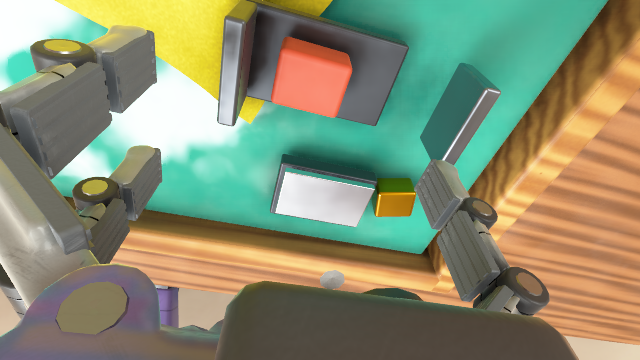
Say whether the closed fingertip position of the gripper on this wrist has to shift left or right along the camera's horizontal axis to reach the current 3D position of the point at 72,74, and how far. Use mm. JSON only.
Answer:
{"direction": "left", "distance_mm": 55}

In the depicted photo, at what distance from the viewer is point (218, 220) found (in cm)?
30.0

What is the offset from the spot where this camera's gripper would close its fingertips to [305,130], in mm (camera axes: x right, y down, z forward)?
(-2, -22, 87)

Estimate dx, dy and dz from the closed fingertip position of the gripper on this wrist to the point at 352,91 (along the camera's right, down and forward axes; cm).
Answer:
(3.0, -4.1, 5.1)

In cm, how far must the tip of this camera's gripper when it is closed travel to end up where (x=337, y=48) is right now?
7.3

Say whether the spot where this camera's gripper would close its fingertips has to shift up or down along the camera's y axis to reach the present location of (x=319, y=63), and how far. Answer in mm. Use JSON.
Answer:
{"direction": "up", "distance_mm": 45}

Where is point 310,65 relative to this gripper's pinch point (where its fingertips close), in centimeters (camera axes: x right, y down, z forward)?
(0.4, -4.4, 1.4)

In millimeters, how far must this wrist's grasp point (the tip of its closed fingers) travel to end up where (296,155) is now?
102

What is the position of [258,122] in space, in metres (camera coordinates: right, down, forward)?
(-0.046, -0.043, 0.235)

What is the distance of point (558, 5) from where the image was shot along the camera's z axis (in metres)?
0.189

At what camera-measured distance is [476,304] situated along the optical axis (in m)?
0.118

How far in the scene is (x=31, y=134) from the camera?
7.1 cm

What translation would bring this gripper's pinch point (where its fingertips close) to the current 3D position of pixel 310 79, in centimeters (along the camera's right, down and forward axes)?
(0.4, -3.9, 1.9)

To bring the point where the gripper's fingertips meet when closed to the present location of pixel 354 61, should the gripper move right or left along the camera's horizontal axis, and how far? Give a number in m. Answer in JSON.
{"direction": "right", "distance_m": 0.030}

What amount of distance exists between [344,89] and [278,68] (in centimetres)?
3.8

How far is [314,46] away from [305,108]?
3.5cm

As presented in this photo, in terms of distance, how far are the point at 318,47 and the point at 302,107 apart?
3.5 cm

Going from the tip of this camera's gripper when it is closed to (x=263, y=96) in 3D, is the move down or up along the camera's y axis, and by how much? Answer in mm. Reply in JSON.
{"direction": "up", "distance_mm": 38}

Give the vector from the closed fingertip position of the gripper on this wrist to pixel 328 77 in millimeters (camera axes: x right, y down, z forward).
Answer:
(14, -40, 19)

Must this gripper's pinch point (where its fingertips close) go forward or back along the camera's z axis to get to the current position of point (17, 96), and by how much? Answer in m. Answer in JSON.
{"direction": "back", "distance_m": 0.081}
